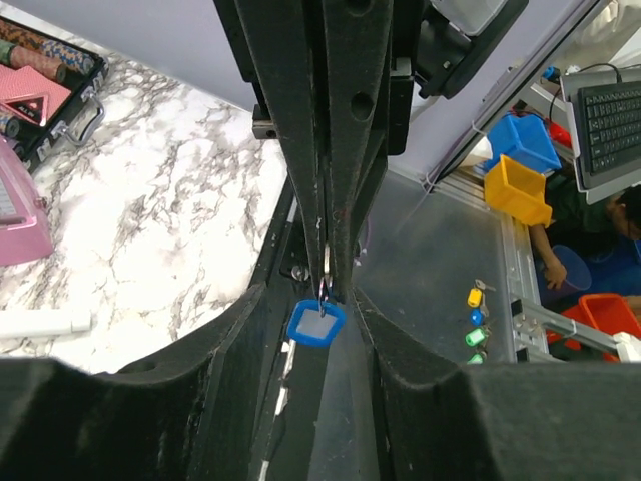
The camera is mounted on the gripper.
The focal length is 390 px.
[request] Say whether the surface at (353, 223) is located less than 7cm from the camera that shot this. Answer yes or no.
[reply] No
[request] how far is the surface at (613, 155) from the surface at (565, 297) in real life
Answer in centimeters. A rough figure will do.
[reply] 144cm
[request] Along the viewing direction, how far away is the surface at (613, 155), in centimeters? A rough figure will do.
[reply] 60cm
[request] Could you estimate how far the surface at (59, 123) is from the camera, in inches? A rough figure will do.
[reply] 24in
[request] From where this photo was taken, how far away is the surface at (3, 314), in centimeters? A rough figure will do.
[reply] 45cm
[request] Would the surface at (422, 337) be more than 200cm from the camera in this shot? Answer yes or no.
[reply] No
